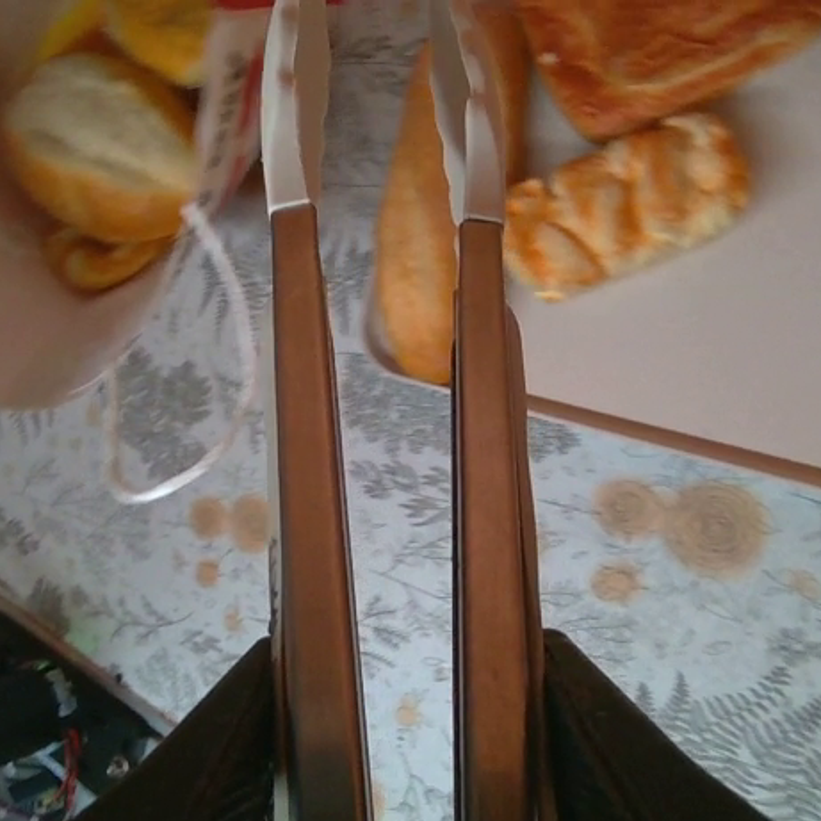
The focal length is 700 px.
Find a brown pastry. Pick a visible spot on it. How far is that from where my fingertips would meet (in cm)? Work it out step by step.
Where the fingertips would meet: pixel (408, 666), depth: about 9.6 cm
Brown pastry: pixel (663, 187), depth: about 29.9 cm
Forward = object depth - fingertip depth = 29.9 - 9.6 = 20.3 cm
Right of the fingertips: about 11.5 cm
Down from the fingertips: about -13.9 cm
Distance = sqrt(forward^2 + right^2 + down^2) = sqrt(20.3^2 + 11.5^2 + (-13.9)^2) = 27.2 cm
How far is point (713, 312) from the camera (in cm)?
32.9
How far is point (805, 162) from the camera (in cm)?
31.3
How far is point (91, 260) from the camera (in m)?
0.39
